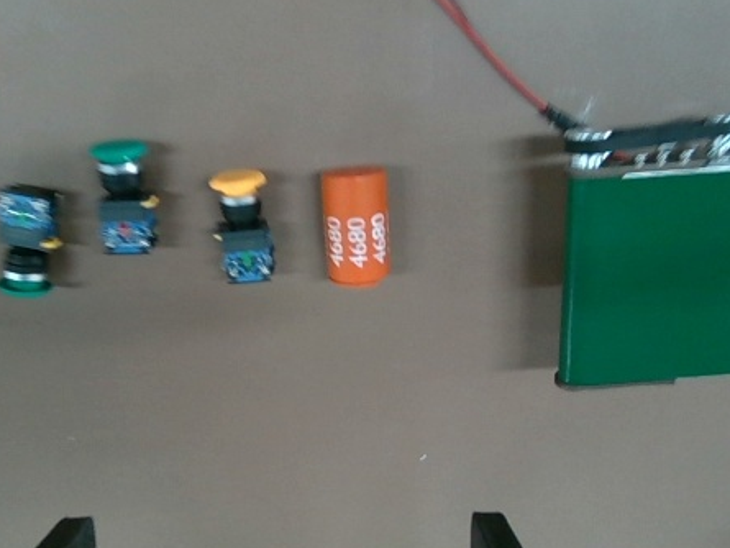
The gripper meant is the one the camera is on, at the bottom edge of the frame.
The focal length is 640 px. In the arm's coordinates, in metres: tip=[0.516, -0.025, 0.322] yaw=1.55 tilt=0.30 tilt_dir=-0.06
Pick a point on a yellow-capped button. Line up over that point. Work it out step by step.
Yellow-capped button: at (241, 225)
Where the gripper would land: (318, 203)
Gap right in the image ~ -0.054 m
Gap up in the image ~ -0.008 m
Image right, in the arm's axes = (cos(yaw), sin(yaw)) = (cos(1.55), sin(1.55)) = (0.021, 1.000)
Image up, in the arm's axes = (-sin(yaw), cos(yaw)) = (-1.000, 0.021)
Move = gap right * image right + gap up * image up = -0.054 * (0.021, 1.000) + (-0.008) * (-1.000, 0.021) = (0.007, -0.054) m
Goal = tip + move = (0.516, -0.025) + (0.007, -0.054) = (0.523, -0.079) m
Distance to move = sqrt(0.007**2 + (-0.054)**2) = 0.054 m
Lined up already (within 0.02 m)? 0.054 >= 0.02, so no
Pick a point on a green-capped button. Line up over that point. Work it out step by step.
Green-capped button: at (123, 196)
Where the gripper would land: (318, 203)
Gap right in the image ~ -0.137 m
Gap up in the image ~ 0.014 m
Image right, in the arm's axes = (cos(yaw), sin(yaw)) = (cos(1.55), sin(1.55)) = (0.021, 1.000)
Image up, in the arm's axes = (-sin(yaw), cos(yaw)) = (-1.000, 0.021)
Move = gap right * image right + gap up * image up = -0.137 * (0.021, 1.000) + 0.014 * (-1.000, 0.021) = (-0.017, -0.137) m
Goal = tip + move = (0.516, -0.025) + (-0.017, -0.137) = (0.499, -0.162) m
Distance to move = sqrt((-0.017)**2 + (-0.137)**2) = 0.138 m
Lined up already (within 0.02 m)? 0.138 >= 0.02, so no
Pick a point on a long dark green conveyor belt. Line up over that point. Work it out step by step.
Long dark green conveyor belt: at (709, 274)
Where the gripper would land: (318, 203)
Gap right in the image ~ 0.261 m
Gap up in the image ~ -0.034 m
Image right, in the arm's axes = (cos(yaw), sin(yaw)) = (cos(1.55), sin(1.55)) = (0.021, 1.000)
Image up, in the arm's axes = (-sin(yaw), cos(yaw)) = (-1.000, 0.021)
Move = gap right * image right + gap up * image up = 0.261 * (0.021, 1.000) + (-0.034) * (-1.000, 0.021) = (0.039, 0.260) m
Goal = tip + move = (0.516, -0.025) + (0.039, 0.260) = (0.555, 0.235) m
Distance to move = sqrt(0.039**2 + 0.260**2) = 0.263 m
Lined up already (within 0.02 m)? 0.263 >= 0.02, so no
